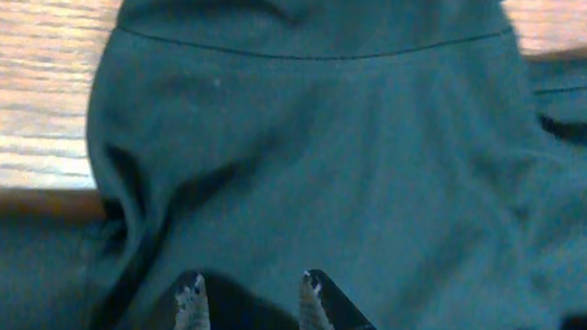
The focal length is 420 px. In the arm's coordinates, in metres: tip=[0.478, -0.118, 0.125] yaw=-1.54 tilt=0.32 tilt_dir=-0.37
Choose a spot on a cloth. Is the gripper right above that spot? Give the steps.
Cloth: pixel (333, 133)
Where the gripper would land: (220, 166)
Error right in the picture ≈ 0.061 m
Error up in the picture ≈ 0.017 m
Picture right, in the arm's axes = (cos(yaw), sin(yaw)) = (cos(-1.54), sin(-1.54)) = (0.031, -1.000)
Picture up, in the arm's axes = (-sin(yaw), cos(yaw)) = (1.000, 0.031)
Move = error right × picture right + error up × picture up = 0.061 × (0.031, -1.000) + 0.017 × (1.000, 0.031) = (0.019, -0.060) m
Target = tip + move = (0.478, -0.118) + (0.019, -0.060) = (0.497, -0.178) m
Distance to move = √(0.019² + (-0.060)²) = 0.063 m
Lined up (within 0.02 m)? 0.063 ≥ 0.02, so no
